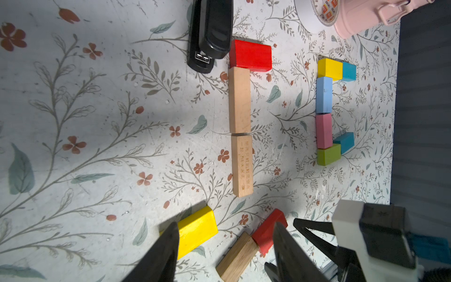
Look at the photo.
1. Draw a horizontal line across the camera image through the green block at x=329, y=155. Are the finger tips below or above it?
The finger tips appear below the green block at x=329, y=155 in the camera image.
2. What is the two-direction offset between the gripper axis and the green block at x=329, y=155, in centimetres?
To center the green block at x=329, y=155 on the tool axis, the gripper moves 20.3 cm to the right and 7.4 cm down.
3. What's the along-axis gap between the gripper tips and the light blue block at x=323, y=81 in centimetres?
23.4 cm or so.
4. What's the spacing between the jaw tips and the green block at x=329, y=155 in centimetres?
29.4 cm in a straight line.
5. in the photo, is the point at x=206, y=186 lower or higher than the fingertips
The point at x=206, y=186 is higher in the photo.
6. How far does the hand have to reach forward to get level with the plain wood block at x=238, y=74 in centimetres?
14.2 cm along the approach axis.
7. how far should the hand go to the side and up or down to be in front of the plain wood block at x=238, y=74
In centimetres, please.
1.7 cm to the right and 6.8 cm up.
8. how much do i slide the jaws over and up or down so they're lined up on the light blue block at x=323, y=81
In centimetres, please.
Needs 17.6 cm to the right and 4.9 cm up to point at the light blue block at x=323, y=81.
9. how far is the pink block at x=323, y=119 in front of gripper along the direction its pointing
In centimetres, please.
Around 21.2 cm to go.
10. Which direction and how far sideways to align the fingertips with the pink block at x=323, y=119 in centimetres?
About 18.0 cm to the right.
